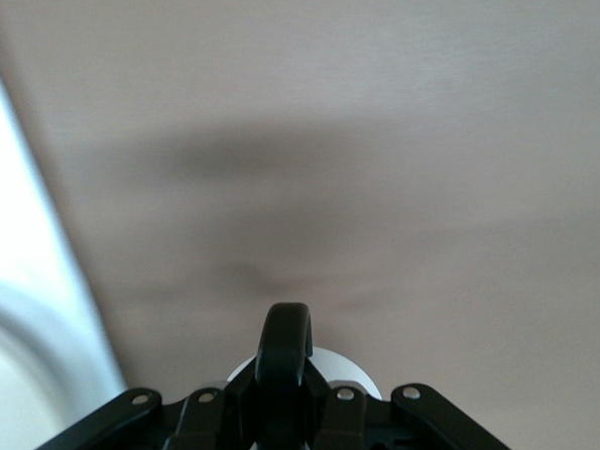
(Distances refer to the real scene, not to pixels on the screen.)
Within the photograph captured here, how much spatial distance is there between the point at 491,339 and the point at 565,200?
0.100 metres

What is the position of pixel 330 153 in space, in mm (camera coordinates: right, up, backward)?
(18, 42, -229)

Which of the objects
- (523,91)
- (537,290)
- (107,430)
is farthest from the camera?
(537,290)

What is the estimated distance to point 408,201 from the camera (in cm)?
23.4

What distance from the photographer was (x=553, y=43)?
0.676 feet

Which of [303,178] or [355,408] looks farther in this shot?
[303,178]

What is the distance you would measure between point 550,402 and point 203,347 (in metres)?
0.244

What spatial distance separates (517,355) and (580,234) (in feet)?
0.294

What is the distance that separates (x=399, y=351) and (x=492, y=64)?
186 mm

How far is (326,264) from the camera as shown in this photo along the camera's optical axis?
24.8cm

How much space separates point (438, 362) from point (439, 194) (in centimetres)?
11.7

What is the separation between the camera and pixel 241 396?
115 mm

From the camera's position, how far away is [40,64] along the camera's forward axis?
0.732ft

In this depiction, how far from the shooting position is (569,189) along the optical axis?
22.7cm

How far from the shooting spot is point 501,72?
211 mm

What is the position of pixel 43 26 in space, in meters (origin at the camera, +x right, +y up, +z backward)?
(-0.143, 0.110, -0.218)

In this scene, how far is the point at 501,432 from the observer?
0.276 m

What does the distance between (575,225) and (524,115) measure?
0.250ft

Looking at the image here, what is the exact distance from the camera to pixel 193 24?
213 mm

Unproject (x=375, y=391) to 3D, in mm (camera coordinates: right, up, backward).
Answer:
(45, -100, -233)

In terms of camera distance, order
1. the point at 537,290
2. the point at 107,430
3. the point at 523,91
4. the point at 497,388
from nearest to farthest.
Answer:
the point at 107,430
the point at 523,91
the point at 537,290
the point at 497,388

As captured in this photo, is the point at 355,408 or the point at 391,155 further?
the point at 391,155

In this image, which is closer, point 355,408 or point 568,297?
point 355,408
